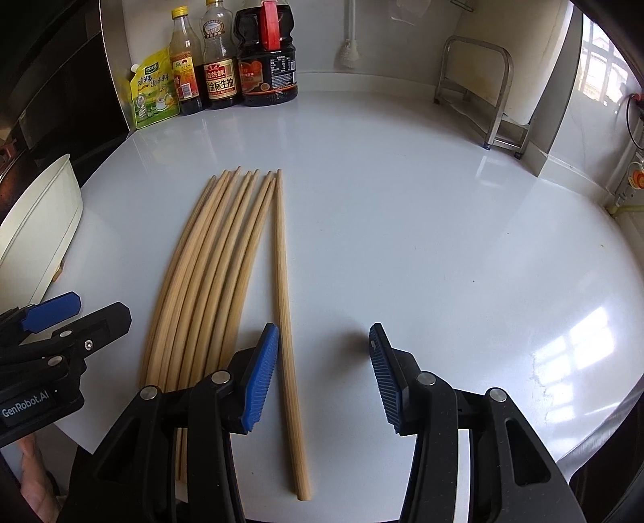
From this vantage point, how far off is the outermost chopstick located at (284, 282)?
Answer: 146 millimeters
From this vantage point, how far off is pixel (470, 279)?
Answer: 150 millimeters
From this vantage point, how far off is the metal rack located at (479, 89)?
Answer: 247 millimeters
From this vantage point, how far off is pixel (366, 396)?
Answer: 112 millimeters
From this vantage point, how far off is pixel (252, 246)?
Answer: 158 millimeters
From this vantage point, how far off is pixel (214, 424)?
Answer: 55 millimeters
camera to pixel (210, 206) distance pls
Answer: 180 millimeters
